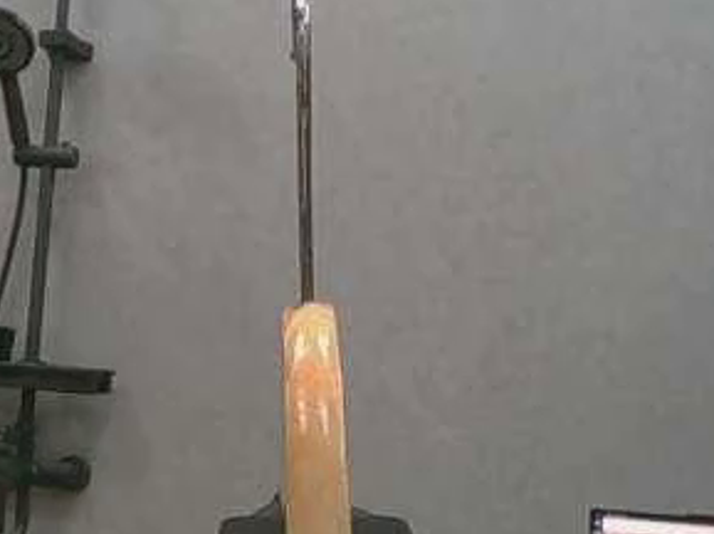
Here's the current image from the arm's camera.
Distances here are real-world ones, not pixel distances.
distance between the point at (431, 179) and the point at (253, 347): 0.4 meters
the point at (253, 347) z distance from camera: 1.6 meters
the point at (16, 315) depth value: 1.6 meters
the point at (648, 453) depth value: 1.5 meters
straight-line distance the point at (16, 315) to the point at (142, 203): 0.3 meters
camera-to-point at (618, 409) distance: 1.5 meters
